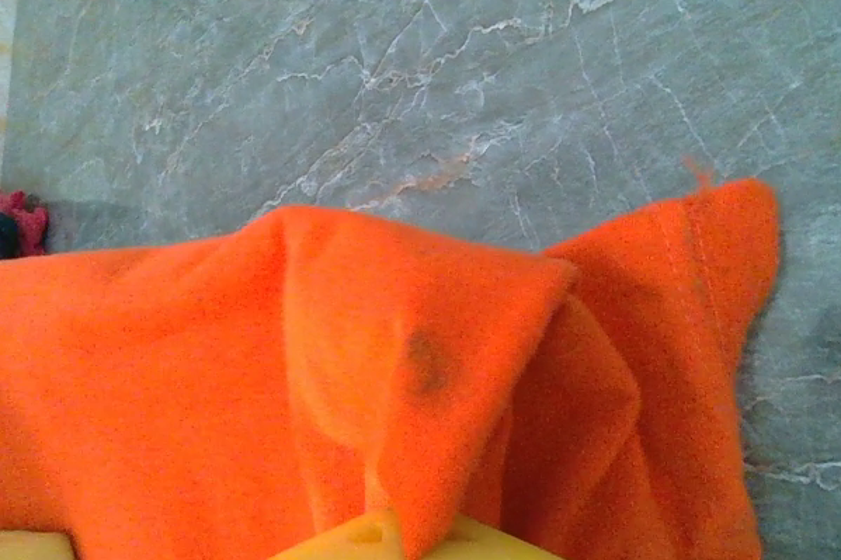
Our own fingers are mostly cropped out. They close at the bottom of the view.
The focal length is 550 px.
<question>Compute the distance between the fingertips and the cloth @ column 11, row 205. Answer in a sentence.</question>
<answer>The gap between the jaw tips and the cloth @ column 11, row 205 is about 44.5 centimeters.</answer>
